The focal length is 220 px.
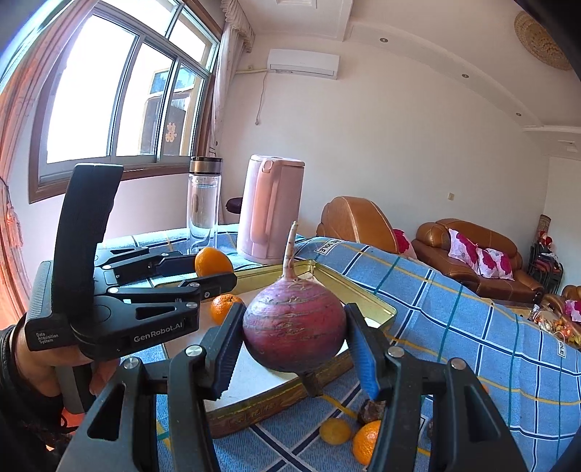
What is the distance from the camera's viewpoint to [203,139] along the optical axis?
1950 mm

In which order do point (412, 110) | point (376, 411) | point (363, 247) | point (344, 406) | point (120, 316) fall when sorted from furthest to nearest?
point (412, 110) → point (363, 247) → point (344, 406) → point (376, 411) → point (120, 316)

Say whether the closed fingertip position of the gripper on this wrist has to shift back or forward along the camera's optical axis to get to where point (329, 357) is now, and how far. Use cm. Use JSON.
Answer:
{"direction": "back", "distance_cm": 3.7}

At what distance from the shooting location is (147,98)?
111.8 cm

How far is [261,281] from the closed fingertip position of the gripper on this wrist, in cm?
24.2

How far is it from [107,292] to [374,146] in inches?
104.75

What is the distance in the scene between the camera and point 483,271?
5.670 feet

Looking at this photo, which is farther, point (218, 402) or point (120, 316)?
point (218, 402)

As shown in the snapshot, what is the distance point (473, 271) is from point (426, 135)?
5.439 ft

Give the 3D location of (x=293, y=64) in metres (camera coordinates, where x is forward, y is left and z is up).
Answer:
(1.831, -0.007, 2.048)

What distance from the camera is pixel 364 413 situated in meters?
0.163

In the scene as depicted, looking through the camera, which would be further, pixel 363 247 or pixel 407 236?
pixel 407 236

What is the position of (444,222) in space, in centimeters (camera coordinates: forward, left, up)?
(229.0, -187.4, 34.2)

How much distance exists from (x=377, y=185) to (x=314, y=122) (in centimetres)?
101.6

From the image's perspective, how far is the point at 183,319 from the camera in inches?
4.72

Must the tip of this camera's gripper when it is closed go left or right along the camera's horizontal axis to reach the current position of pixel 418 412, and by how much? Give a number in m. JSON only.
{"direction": "right", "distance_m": 0.034}

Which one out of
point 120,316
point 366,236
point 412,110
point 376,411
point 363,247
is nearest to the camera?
point 120,316

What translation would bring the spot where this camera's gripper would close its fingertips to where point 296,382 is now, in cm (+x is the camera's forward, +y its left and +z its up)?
(3.6, -0.2, -7.6)

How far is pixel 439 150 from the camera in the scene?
212.8 centimetres

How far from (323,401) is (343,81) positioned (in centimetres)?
280.5

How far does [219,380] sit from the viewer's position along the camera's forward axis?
0.066 metres

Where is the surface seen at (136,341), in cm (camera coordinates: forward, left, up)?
(9.2, 8.6, -5.0)

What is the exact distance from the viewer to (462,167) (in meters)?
2.137

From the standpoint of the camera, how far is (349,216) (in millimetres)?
1402

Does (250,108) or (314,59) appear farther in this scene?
(250,108)

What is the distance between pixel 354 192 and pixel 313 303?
2.549 meters

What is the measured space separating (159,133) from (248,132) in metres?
1.174
